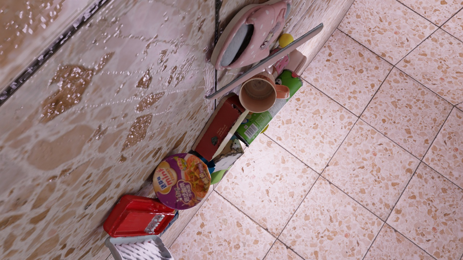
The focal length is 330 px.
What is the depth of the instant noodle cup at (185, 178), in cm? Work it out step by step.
Edge pixels: (152, 181), (210, 181)
Physical size across the line of sight ≈ 12.1 cm
Size in the image = 210 - 152 = 58 px
Distance = focal length · physical size / size in the image = 330 · 12.1 / 58 = 68.8 cm
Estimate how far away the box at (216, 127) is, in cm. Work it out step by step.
Edge pixels: (238, 96), (199, 154)
Physical size across the line of sight ≈ 17.3 cm
Size in the image = √((238 - 199)² + (154 - 96)²) = 70 px
Distance = focal length · physical size / size in the image = 330 · 17.3 / 70 = 81.6 cm
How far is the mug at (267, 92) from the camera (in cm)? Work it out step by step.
Edge pixels: (246, 109), (285, 85)
Physical size across the line of sight ≈ 10.9 cm
Size in the image = √((285 - 246)² + (109 - 85)²) = 46 px
Distance = focal length · physical size / size in the image = 330 · 10.9 / 46 = 78.2 cm
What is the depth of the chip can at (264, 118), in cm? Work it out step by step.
Edge pixels: (295, 75), (240, 139)
Physical size across the line of sight ≈ 23.2 cm
Size in the image = √((295 - 240)² + (139 - 75)²) = 84 px
Distance = focal length · physical size / size in the image = 330 · 23.2 / 84 = 91.1 cm
